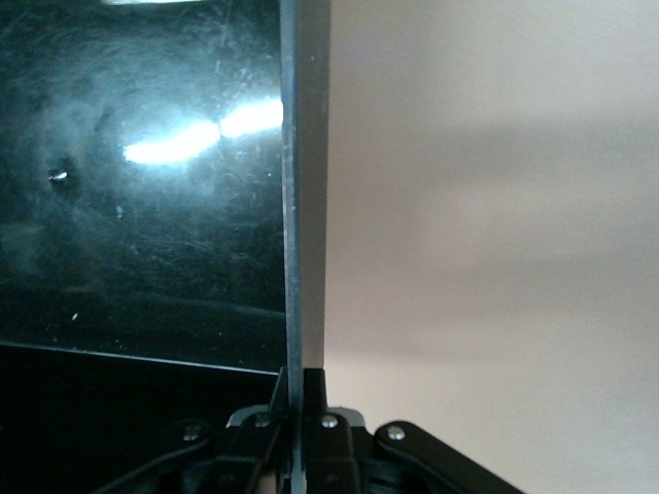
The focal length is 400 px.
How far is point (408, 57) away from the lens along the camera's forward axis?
0.22 meters

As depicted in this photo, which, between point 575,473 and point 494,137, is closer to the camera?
point 494,137

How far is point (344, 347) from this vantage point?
0.959 feet

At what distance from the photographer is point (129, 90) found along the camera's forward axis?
19.9cm

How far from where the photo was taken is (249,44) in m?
0.18

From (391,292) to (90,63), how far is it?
0.711ft

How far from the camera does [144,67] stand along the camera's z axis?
0.20 m

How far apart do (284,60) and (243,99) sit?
0.336 ft

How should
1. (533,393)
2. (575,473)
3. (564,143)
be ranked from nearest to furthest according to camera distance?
1. (564,143)
2. (533,393)
3. (575,473)

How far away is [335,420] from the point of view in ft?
0.38

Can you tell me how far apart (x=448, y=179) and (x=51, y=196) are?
230mm

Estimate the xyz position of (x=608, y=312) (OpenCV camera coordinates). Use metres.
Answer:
(0.181, 0.042, 0.259)

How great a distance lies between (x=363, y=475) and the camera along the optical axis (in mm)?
106

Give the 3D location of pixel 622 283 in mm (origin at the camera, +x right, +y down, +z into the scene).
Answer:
(185, 22, 251)

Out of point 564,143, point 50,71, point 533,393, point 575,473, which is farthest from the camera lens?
point 575,473

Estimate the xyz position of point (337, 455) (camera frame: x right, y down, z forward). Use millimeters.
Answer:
(1, 51, 98)

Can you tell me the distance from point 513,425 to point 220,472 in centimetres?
28.1

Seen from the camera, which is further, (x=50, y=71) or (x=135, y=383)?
(x=135, y=383)

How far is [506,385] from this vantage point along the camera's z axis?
289mm

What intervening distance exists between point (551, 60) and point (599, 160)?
64 millimetres

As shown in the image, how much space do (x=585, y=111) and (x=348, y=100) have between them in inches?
5.17

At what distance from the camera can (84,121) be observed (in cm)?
20.7
